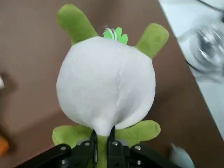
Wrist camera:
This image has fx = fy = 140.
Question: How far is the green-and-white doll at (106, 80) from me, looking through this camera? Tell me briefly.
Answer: The green-and-white doll at (106, 80) appears at a camera distance of 0.12 metres.

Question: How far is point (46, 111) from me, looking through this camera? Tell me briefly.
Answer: Point (46, 111) appears at a camera distance of 0.38 metres.

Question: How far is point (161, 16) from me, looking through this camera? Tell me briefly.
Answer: Point (161, 16) appears at a camera distance of 0.44 metres.

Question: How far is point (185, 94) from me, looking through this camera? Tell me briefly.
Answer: Point (185, 94) appears at a camera distance of 0.47 metres.

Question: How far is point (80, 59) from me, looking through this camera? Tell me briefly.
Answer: Point (80, 59) appears at a camera distance of 0.13 metres.

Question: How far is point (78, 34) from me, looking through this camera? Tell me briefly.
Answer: Point (78, 34) appears at a camera distance of 0.13 metres.

